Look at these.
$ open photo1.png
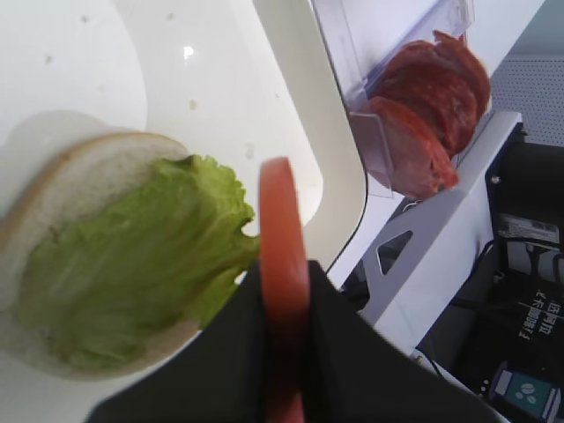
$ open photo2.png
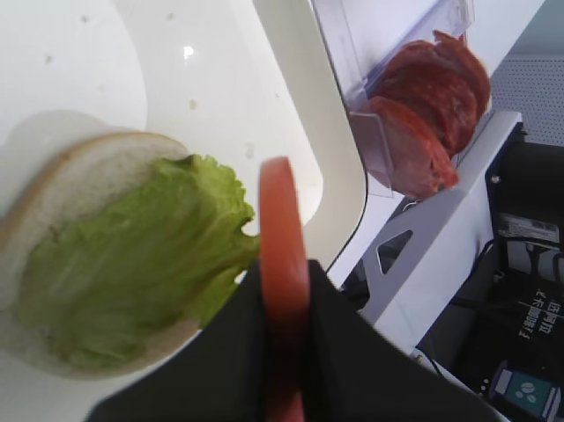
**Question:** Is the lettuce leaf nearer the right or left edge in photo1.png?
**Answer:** Left

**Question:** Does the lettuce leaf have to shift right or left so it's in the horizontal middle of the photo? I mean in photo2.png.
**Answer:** Right

